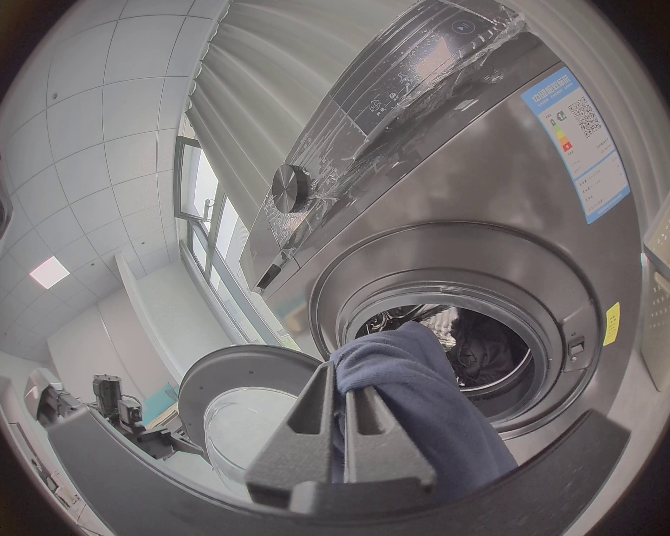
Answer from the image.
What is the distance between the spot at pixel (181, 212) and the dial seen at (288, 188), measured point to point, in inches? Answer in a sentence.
Measured in 3D, the distance from the spot at pixel (181, 212) to the dial seen at (288, 188) is 126.1 inches.

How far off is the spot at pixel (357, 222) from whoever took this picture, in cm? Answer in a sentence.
In this image, the depth of the spot at pixel (357, 222) is roughly 18.7 centimetres.

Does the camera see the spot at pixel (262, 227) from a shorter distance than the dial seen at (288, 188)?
No.

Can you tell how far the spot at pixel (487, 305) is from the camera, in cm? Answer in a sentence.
Measured from the camera, the spot at pixel (487, 305) is 14.5 centimetres away.

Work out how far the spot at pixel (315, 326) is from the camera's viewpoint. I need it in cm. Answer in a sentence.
From the viewpoint of this photo, the spot at pixel (315, 326) is 34.0 centimetres away.

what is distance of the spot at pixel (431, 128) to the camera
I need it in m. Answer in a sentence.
The distance between the lens and the spot at pixel (431, 128) is 0.109 metres.

